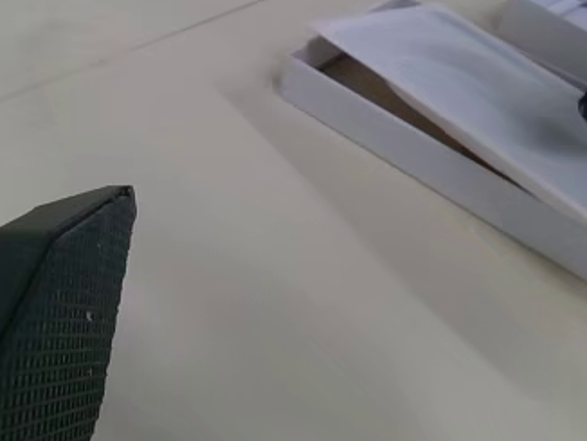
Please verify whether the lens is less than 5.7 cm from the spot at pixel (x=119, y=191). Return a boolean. false
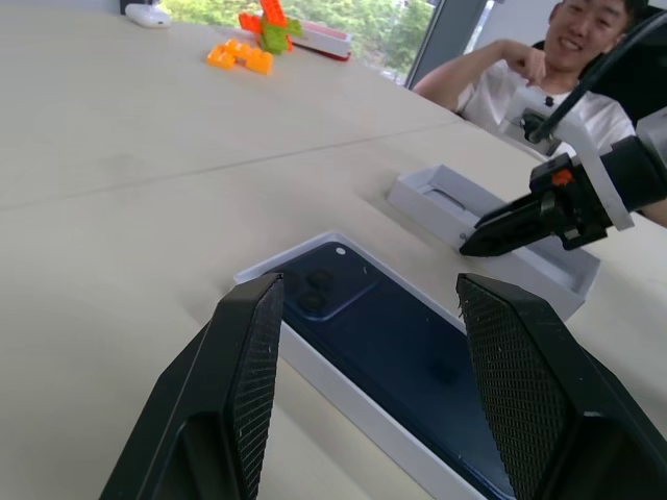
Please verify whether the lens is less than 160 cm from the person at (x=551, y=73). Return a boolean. true
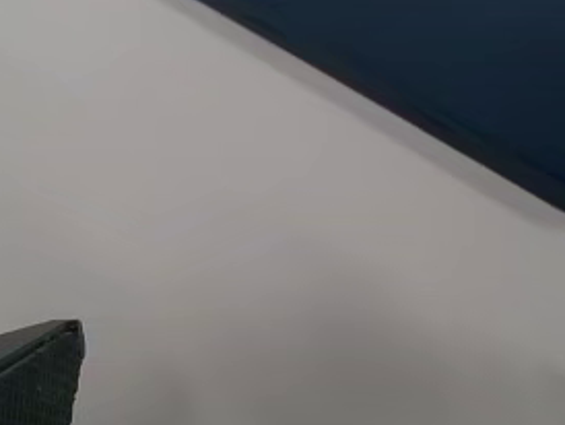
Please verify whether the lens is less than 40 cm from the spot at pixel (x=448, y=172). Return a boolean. true
